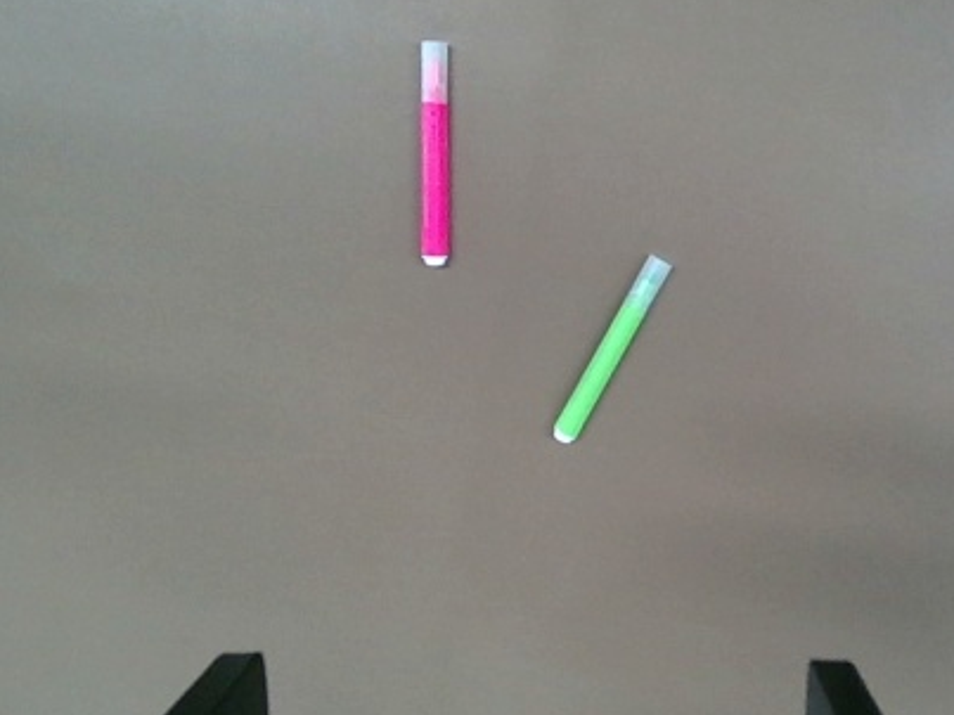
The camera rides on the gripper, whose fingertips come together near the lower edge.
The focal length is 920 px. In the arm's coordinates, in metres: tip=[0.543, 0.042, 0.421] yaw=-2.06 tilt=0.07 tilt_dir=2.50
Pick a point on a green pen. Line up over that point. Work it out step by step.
Green pen: at (611, 351)
Spot straight below the gripper: (590, 321)
Error right in the image ≈ 0.013 m
Error up in the image ≈ -0.018 m
Image right, in the arm's axes = (cos(yaw), sin(yaw)) = (cos(-2.06), sin(-2.06)) = (-0.470, -0.883)
Image up, in the arm's axes = (-sin(yaw), cos(yaw)) = (0.883, -0.470)
Move = error right * image right + error up * image up = 0.013 * (-0.470, -0.883) + (-0.018) * (0.883, -0.470) = (-0.022, -0.003) m
Goal = tip + move = (0.543, 0.042) + (-0.022, -0.003) = (0.521, 0.039) m
Distance to move = sqrt((-0.022)^2 + (-0.003)^2) = 0.022 m
Lined up before the move (within 0.02 m)? 0.022 >= 0.02, so no
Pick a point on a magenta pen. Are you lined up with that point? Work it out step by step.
Magenta pen: at (436, 157)
Spot straight below the gripper: (590, 321)
Error right in the image ≈ -0.091 m
Error up in the image ≈ 0.103 m
Image right, in the arm's axes = (cos(yaw), sin(yaw)) = (cos(-2.06), sin(-2.06)) = (-0.470, -0.883)
Image up, in the arm's axes = (-sin(yaw), cos(yaw)) = (0.883, -0.470)
Move = error right * image right + error up * image up = -0.091 * (-0.470, -0.883) + 0.103 * (0.883, -0.470) = (0.134, 0.032) m
Goal = tip + move = (0.543, 0.042) + (0.134, 0.032) = (0.677, 0.074) m
Distance to move = sqrt(0.134^2 + 0.032^2) = 0.138 m
Lined up (within 0.02 m)? 0.138 >= 0.02, so no
